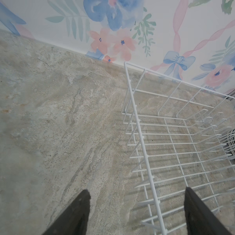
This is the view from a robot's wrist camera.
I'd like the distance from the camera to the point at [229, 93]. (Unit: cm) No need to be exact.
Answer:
The point at [229, 93] sits about 72 cm away.
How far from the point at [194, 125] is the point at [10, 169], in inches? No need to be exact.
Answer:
Best guess: 19 in.
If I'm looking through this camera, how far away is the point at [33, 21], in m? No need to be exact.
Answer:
Depth: 0.35 m.
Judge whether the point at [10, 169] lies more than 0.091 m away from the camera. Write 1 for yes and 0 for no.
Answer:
1
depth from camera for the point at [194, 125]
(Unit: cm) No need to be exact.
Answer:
I'd say 44 cm.
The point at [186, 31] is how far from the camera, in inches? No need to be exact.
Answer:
The point at [186, 31] sits about 16 in away.
